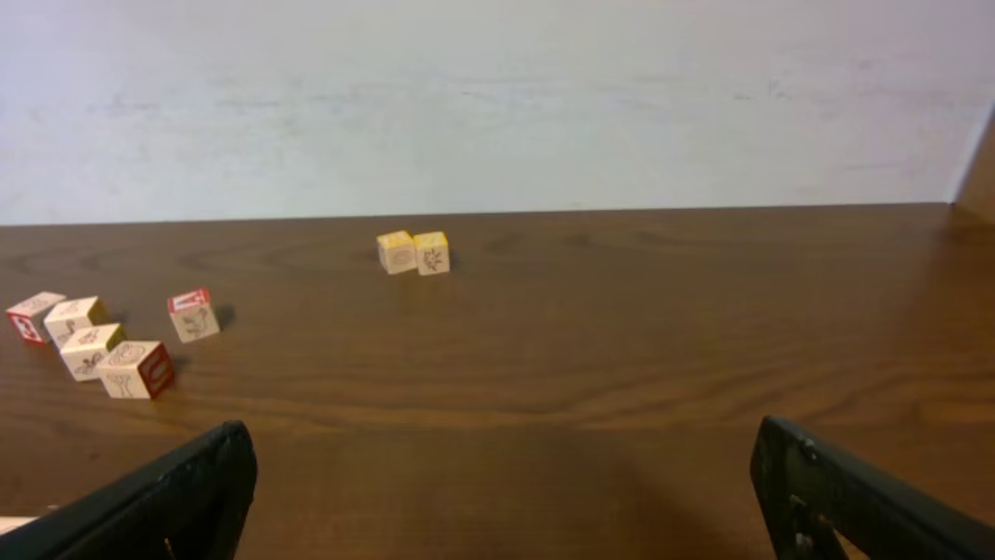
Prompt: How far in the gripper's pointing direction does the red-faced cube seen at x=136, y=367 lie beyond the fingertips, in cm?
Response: 20.7

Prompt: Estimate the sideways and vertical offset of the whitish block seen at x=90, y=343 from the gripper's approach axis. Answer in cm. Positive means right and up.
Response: (-29.1, -12.1)

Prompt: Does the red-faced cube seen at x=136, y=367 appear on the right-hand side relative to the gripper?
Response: no

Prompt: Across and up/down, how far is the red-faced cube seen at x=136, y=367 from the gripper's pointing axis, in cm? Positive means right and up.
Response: (-24.1, -12.3)

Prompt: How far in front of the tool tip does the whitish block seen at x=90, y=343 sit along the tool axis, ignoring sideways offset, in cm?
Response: 23.3

